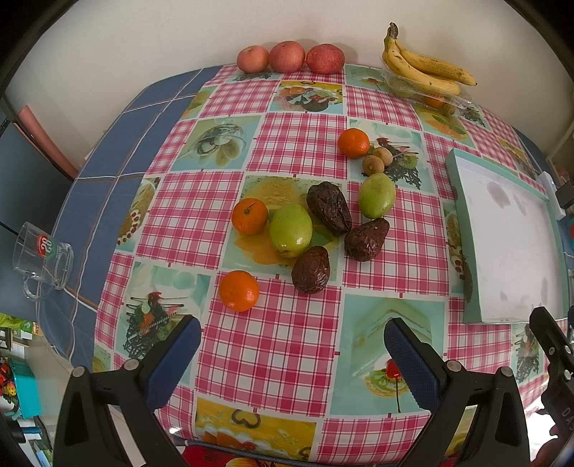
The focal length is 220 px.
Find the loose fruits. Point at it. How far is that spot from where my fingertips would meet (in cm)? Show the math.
Where the fingertips would meet: pixel (290, 310), depth ≈ 13.1 cm
Loose fruits: pixel (290, 229), depth ≈ 18.7 cm
Ahead = object depth - fingertip depth = 18.7 - 13.1 = 5.6 cm
Right of the fingertips ≈ 0.0 cm
Down from the fingertips ≈ -5.4 cm
Distance = √(ahead² + right² + down²) = √(5.6² + 0.0² + (-5.4)²) = 7.8 cm
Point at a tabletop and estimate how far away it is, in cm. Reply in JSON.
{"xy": [287, 352], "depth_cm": 18.0}
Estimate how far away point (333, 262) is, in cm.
20.8
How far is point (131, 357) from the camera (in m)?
0.18
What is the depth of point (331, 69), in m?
0.32
